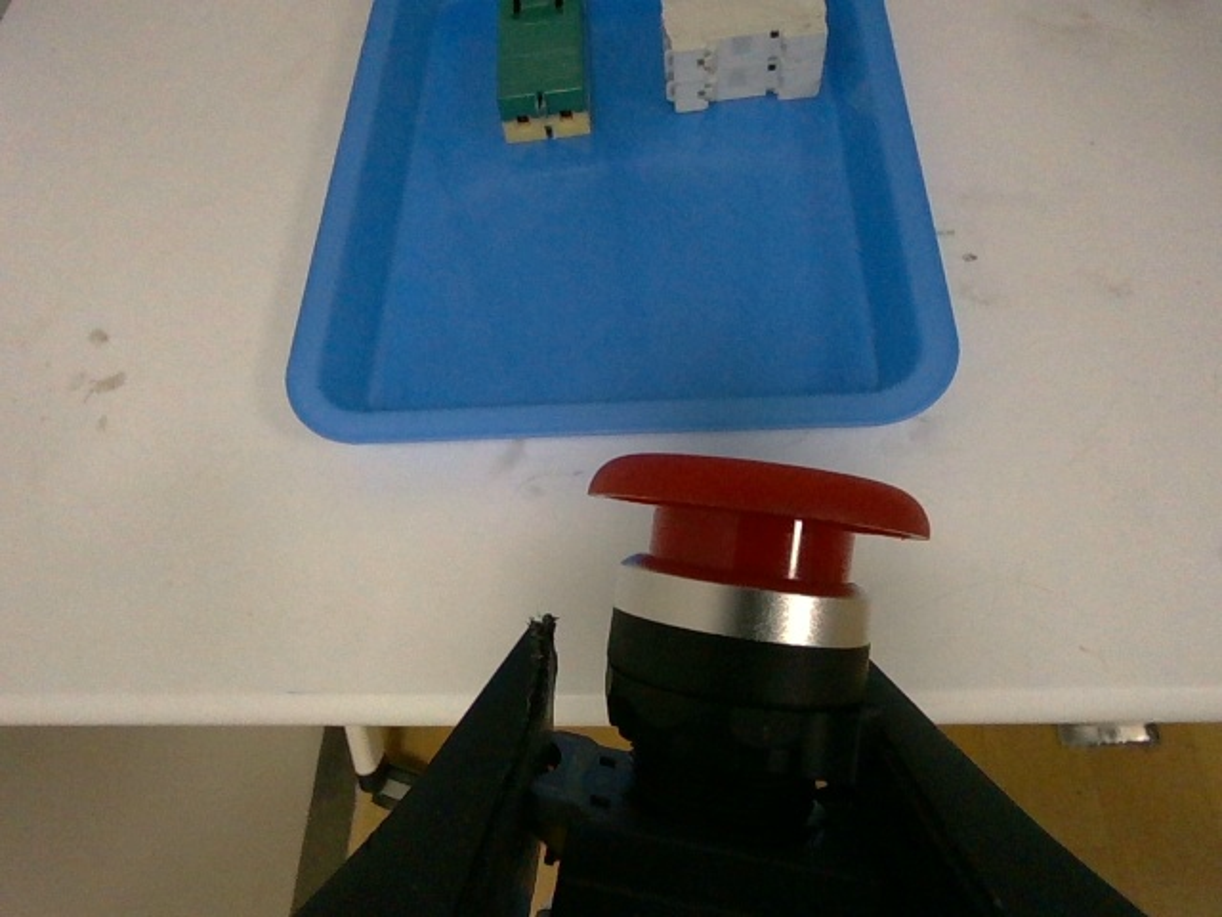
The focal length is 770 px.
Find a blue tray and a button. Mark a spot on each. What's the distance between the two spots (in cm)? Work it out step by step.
Blue tray: pixel (613, 402), depth ~ 29.4 cm
Button: pixel (755, 564), depth ~ 8.0 cm
Offset across the image ~ 3.8 cm
Depth offset = 29.4 - 8.0 = 21.4 cm
Straight-line distance = sqrt(offset across the image**2 + depth offset**2) = sqrt(3.8**2 + 21.4**2) = 21.7 cm
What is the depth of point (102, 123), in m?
0.439
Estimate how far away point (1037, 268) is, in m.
0.329
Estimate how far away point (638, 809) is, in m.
0.077
